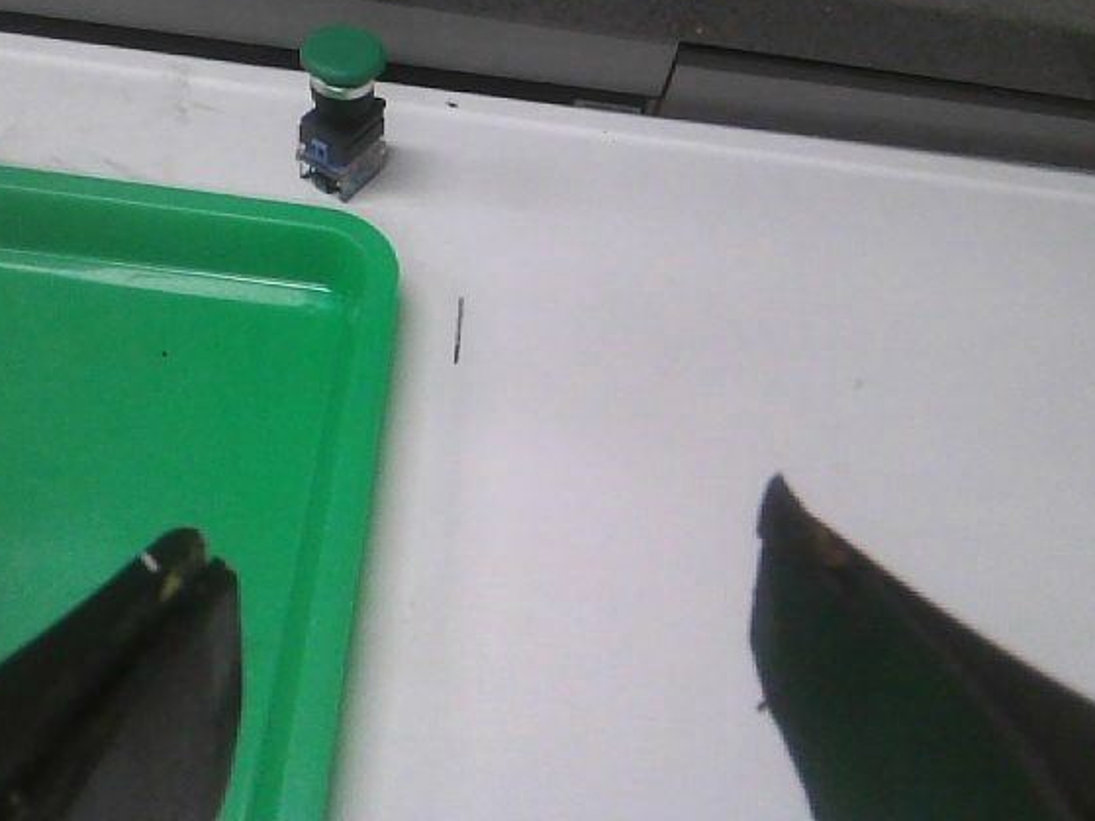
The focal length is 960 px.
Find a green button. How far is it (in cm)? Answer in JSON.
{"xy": [343, 55], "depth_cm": 42.9}
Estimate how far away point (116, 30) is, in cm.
52.9
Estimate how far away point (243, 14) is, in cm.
51.2
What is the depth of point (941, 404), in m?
0.45
